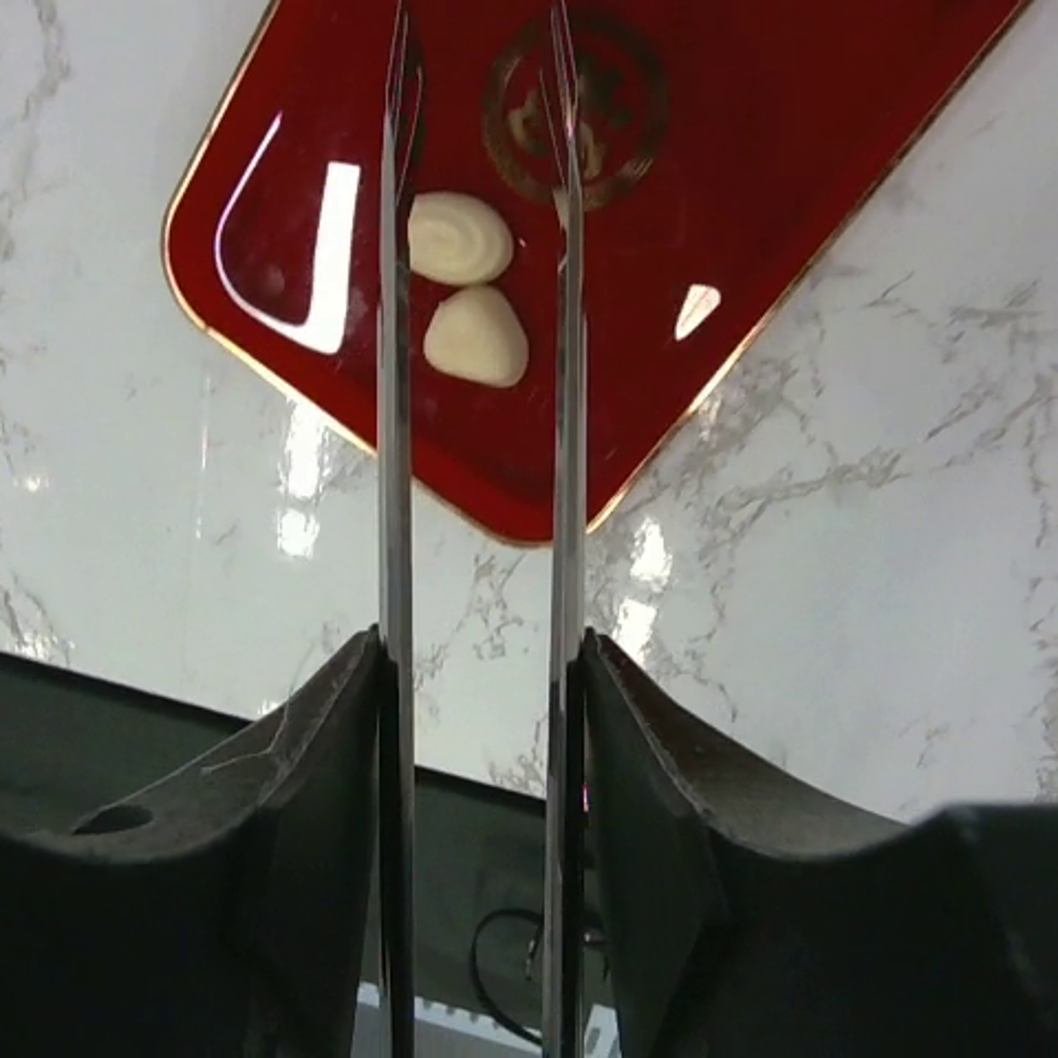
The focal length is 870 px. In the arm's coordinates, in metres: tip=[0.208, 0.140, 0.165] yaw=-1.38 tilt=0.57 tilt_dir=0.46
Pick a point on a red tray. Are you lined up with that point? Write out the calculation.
Red tray: at (748, 122)
Going straight down, the gripper lands at: (560, 451)
Error right in the image: about 0.053 m
Error up in the image: about 0.101 m
Image right, in the arm's axes = (cos(yaw), sin(yaw)) = (cos(-1.38), sin(-1.38)) = (0.190, -0.982)
Image up, in the arm's axes = (-sin(yaw), cos(yaw)) = (0.982, 0.190)
Move = error right * image right + error up * image up = 0.053 * (0.190, -0.982) + 0.101 * (0.982, 0.190) = (0.109, -0.033) m
Target = tip + move = (0.208, 0.140) + (0.109, -0.033) = (0.317, 0.107) m
Length of the move = sqrt(0.109^2 + (-0.033)^2) = 0.114 m
Lined up (within 0.02 m)? 0.114 >= 0.02, so no
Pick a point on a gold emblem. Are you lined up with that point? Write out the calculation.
Gold emblem: at (620, 71)
Going straight down, the gripper lands at: (560, 451)
Error right in the image: about 0.016 m
Error up in the image: about 0.115 m
Image right, in the arm's axes = (cos(yaw), sin(yaw)) = (cos(-1.38), sin(-1.38)) = (0.190, -0.982)
Image up, in the arm's axes = (-sin(yaw), cos(yaw)) = (0.982, 0.190)
Move = error right * image right + error up * image up = 0.016 * (0.190, -0.982) + 0.115 * (0.982, 0.190) = (0.116, 0.006) m
Target = tip + move = (0.208, 0.140) + (0.116, 0.006) = (0.324, 0.146) m
Length of the move = sqrt(0.116^2 + 0.006^2) = 0.116 m
Lined up (within 0.02 m)? 0.116 >= 0.02, so no
